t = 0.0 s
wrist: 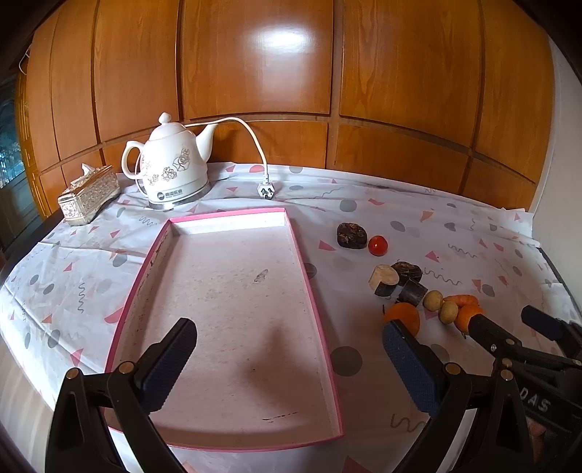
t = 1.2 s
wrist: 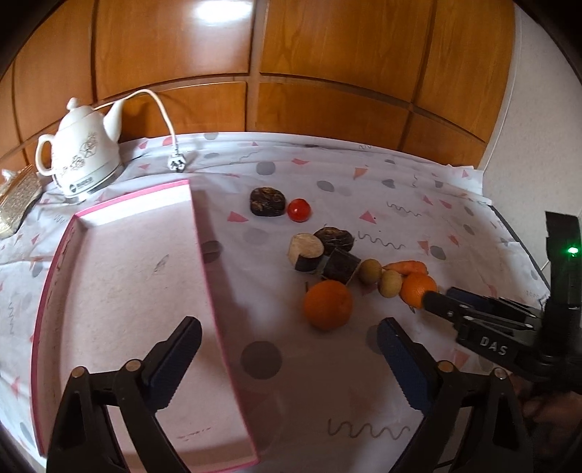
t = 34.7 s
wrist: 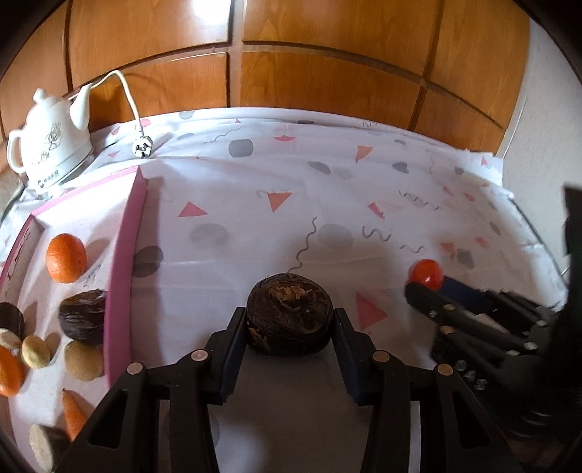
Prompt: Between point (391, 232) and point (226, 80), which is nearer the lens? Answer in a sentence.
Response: When point (226, 80) and point (391, 232) are compared by distance to the camera, the closer is point (391, 232).

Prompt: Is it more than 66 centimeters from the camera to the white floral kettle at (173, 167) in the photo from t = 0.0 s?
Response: No

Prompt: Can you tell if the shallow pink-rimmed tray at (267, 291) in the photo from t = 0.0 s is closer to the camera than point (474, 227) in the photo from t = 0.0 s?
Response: Yes

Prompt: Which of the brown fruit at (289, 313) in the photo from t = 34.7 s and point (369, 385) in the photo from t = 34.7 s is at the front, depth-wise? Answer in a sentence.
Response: Of the brown fruit at (289, 313) in the photo from t = 34.7 s and point (369, 385) in the photo from t = 34.7 s, the shallower in depth is point (369, 385) in the photo from t = 34.7 s.

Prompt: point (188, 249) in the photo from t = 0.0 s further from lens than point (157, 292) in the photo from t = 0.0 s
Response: Yes

